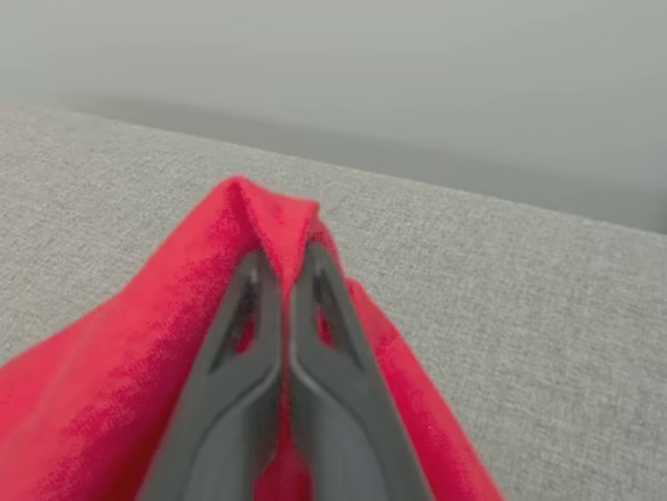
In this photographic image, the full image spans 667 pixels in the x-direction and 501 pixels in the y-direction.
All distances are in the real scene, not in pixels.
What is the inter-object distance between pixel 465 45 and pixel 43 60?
48.1cm

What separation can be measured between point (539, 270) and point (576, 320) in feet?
0.07

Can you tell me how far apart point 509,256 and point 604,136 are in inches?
10.22

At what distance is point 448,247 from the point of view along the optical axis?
28.3 cm

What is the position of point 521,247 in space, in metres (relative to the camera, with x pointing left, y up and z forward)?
(-0.073, 0.002, 0.275)

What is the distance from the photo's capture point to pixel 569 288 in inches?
10.78

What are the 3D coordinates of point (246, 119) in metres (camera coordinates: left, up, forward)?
(0.082, 0.123, 0.635)

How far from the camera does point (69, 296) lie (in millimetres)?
285

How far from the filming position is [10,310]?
0.28 metres

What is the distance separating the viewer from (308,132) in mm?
610

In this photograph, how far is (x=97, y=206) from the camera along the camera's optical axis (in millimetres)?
330

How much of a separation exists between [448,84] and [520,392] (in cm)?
31.3

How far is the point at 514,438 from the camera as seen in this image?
9.33 inches

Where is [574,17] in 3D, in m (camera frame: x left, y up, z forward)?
(-0.154, 0.148, 0.431)

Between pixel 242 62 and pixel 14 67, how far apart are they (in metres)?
0.34

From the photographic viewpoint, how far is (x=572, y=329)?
27.1cm

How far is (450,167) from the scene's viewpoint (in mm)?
568
